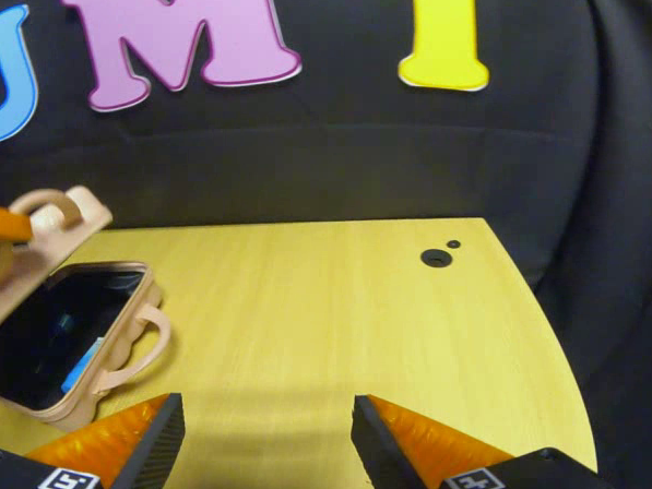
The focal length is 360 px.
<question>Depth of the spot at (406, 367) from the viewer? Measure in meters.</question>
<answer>0.404 meters</answer>
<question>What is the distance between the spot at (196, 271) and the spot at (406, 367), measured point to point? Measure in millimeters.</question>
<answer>396 millimeters</answer>
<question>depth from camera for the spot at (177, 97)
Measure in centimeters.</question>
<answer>48.5 centimeters</answer>
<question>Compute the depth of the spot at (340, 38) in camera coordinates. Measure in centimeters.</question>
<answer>44.5 centimeters</answer>
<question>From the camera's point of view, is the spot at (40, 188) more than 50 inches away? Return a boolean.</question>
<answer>false</answer>
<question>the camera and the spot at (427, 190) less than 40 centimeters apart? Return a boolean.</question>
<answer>false</answer>
